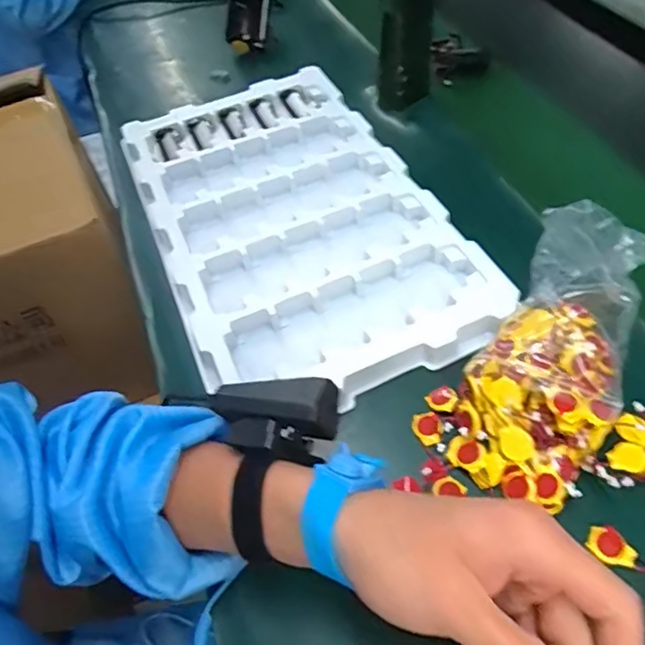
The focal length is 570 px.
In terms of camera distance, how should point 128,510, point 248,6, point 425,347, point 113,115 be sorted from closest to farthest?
point 128,510 → point 425,347 → point 248,6 → point 113,115

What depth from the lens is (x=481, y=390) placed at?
37.6 centimetres

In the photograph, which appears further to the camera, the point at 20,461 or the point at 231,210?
the point at 231,210

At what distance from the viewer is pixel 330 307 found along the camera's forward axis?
0.469 m

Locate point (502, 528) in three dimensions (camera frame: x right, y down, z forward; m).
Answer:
(0.072, 0.082, 0.226)

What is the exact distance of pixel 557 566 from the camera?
0.220 metres

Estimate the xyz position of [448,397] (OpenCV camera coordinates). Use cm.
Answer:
(9.0, 5.3, 40.3)

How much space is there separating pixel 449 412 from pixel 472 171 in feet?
1.080

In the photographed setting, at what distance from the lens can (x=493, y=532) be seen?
0.741 ft

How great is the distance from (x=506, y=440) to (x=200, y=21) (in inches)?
31.46

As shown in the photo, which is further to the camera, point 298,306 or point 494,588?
point 298,306

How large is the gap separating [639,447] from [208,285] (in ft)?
1.168

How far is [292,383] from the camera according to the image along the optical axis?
323 mm

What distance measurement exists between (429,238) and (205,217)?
220mm

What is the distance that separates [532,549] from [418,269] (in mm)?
292

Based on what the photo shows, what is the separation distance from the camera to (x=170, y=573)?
12.76 inches

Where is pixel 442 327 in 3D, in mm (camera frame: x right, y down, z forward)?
(90, 3, 419)

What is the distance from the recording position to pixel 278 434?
0.987 ft

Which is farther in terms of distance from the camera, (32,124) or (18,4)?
(18,4)

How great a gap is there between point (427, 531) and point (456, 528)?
0.47 inches

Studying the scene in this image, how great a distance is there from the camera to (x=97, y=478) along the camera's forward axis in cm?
32.2

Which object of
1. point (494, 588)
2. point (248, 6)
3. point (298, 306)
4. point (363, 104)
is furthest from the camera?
point (248, 6)

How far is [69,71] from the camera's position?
3.333 ft
